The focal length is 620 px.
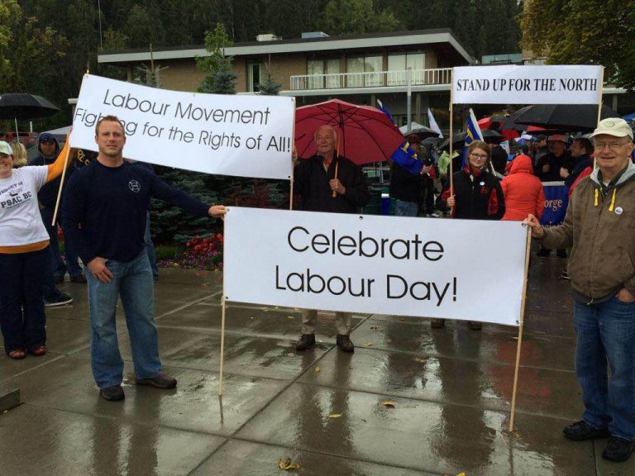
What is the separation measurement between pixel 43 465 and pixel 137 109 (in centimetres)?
302

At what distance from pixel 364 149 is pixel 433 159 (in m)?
7.50

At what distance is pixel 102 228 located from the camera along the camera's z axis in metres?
4.43

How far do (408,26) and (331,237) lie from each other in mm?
75012

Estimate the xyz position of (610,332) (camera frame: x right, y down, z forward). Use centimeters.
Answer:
(172, 56, 362)

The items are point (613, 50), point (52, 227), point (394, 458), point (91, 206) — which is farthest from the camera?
point (613, 50)

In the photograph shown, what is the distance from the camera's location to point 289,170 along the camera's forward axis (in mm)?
5465

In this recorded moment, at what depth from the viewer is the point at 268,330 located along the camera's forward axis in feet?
20.8

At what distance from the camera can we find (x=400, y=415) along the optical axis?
433 cm

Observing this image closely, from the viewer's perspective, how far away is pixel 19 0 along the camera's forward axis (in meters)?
69.1

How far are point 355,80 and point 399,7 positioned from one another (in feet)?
140

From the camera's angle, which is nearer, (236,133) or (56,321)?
(236,133)

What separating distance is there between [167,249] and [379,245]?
22.1 ft

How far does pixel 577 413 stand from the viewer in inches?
172

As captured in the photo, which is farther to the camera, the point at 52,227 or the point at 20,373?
the point at 52,227

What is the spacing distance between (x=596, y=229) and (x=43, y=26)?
234 feet

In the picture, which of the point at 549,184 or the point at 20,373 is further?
the point at 549,184

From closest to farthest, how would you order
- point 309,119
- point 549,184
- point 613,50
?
point 309,119
point 549,184
point 613,50

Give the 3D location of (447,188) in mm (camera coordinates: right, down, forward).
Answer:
(1453, -549, 6871)

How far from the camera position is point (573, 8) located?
22031 mm

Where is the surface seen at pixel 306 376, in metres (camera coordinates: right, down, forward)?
(-0.09, 1.14, 5.05)

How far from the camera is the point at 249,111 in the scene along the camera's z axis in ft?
17.6

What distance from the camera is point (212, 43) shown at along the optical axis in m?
30.3
